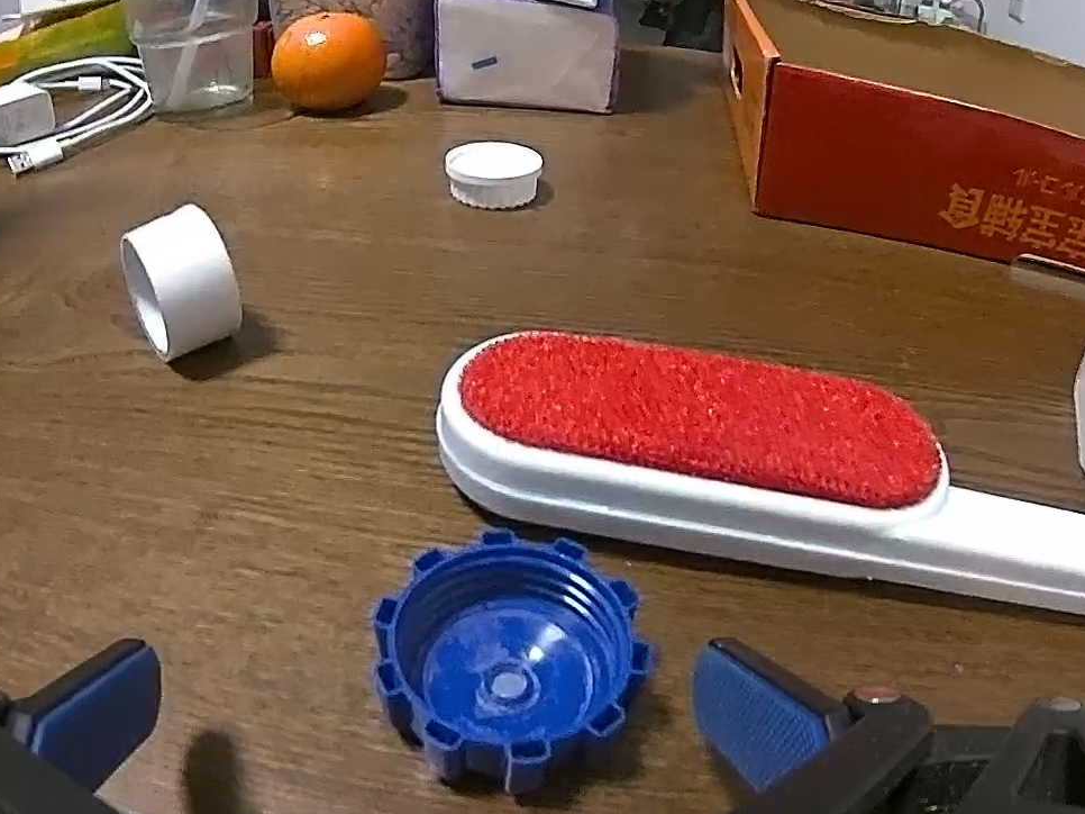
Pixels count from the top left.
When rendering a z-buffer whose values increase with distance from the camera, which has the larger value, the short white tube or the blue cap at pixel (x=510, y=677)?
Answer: the short white tube
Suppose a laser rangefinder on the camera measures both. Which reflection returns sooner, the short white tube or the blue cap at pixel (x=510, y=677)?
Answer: the blue cap
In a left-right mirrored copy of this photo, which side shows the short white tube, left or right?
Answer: right
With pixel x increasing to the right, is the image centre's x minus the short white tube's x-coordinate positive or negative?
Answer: positive
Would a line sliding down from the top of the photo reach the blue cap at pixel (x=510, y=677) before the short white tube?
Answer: no
